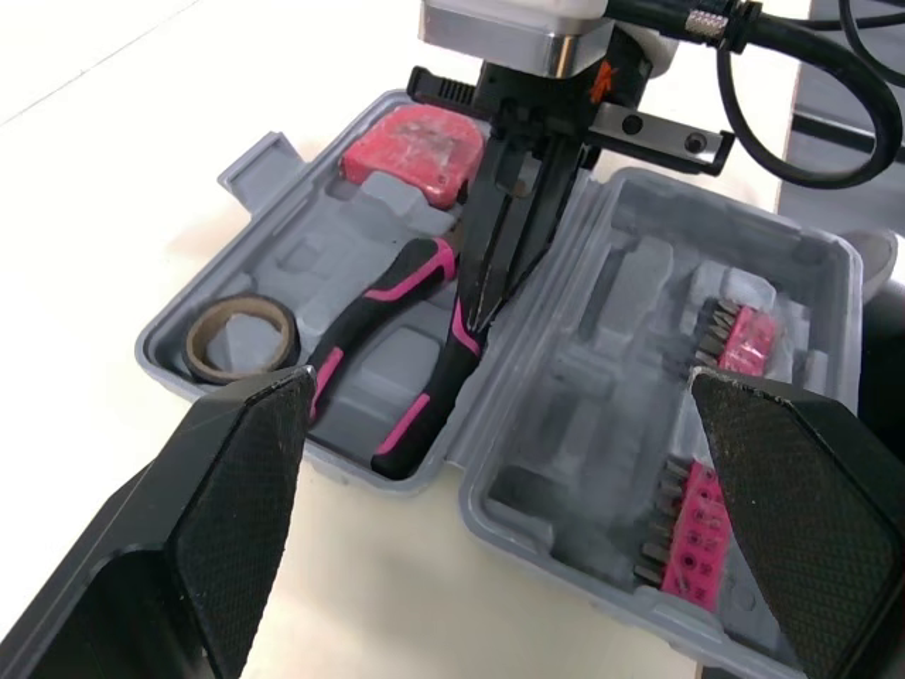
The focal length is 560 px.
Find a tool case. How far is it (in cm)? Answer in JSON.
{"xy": [570, 418], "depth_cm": 21.1}
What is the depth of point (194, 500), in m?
0.059
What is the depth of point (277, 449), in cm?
8.2
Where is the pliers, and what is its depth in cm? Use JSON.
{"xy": [422, 265], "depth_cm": 23.2}
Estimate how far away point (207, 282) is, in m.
0.224
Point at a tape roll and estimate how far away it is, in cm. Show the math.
Pixel: (269, 310)
Opposite edges: (183, 352), (295, 322)
Apparent span = √((295 - 183)² + (352 - 322)²) = 116 px
Real span ≈ 4.2 cm
Distance from the camera = focal length × real span / apparent span = 560 × 4.2 / 116 = 20.3 cm
